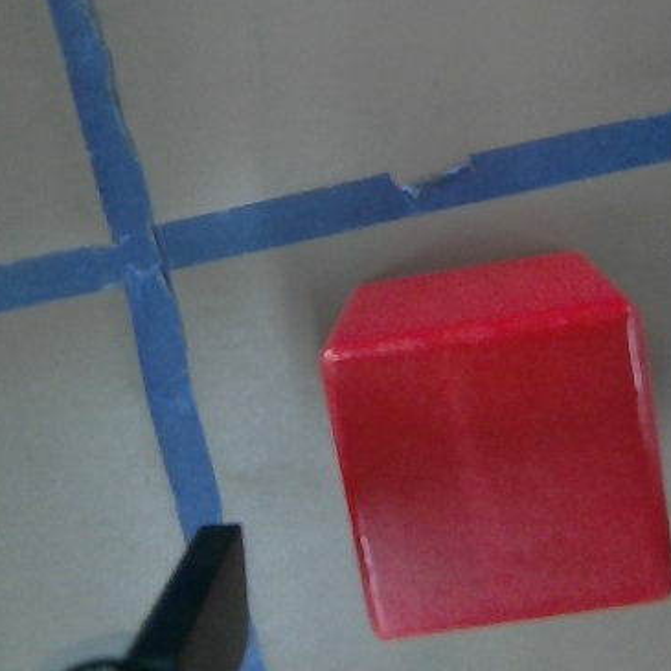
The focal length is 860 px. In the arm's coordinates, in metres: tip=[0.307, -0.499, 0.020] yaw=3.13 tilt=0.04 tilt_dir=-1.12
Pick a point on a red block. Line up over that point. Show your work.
Red block: pixel (491, 390)
Where the gripper would land: (498, 537)
Gap right in the image ≈ -0.002 m
Gap up in the image ≈ 0.036 m
Image right, in the arm's axes = (cos(yaw), sin(yaw)) = (cos(3.13), sin(3.13)) = (-1.000, 0.012)
Image up, in the arm's axes = (-sin(yaw), cos(yaw)) = (-0.012, -1.000)
Move = gap right * image right + gap up * image up = -0.002 * (-1.000, 0.012) + 0.036 * (-0.012, -1.000) = (0.002, -0.036) m
Target = tip + move = (0.307, -0.499) + (0.002, -0.036) = (0.309, -0.535) m
Distance to move = sqrt(0.002^2 + (-0.036)^2) = 0.036 m
Lined up before the move (within 0.02 m)? 0.036 >= 0.02, so no
